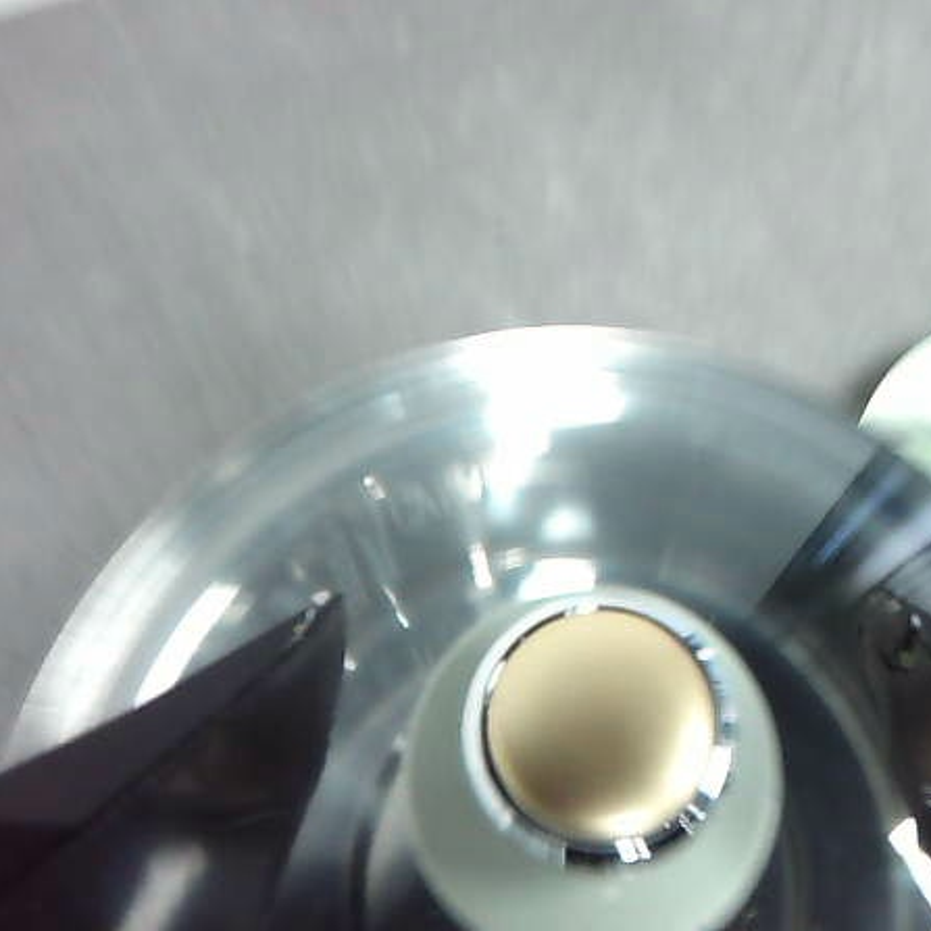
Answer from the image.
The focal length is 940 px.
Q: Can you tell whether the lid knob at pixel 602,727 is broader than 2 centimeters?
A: Yes.
